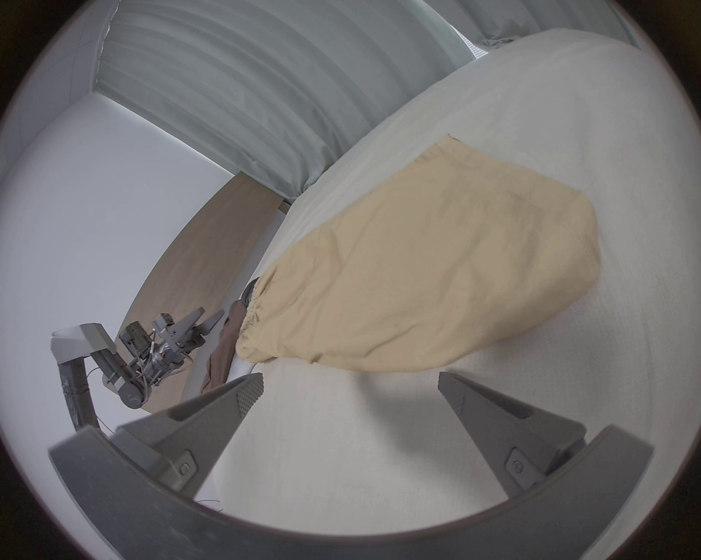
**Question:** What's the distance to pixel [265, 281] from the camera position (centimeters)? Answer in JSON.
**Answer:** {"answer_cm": 38.4}

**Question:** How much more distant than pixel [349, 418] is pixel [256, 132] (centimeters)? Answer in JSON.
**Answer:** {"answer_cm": 78.5}

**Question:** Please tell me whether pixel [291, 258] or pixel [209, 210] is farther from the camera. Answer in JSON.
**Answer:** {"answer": "pixel [209, 210]"}

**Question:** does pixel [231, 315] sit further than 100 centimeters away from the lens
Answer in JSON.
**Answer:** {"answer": false}

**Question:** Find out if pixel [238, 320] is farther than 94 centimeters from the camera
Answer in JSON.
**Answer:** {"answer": false}

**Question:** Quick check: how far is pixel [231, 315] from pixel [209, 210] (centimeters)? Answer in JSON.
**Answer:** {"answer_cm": 80.9}

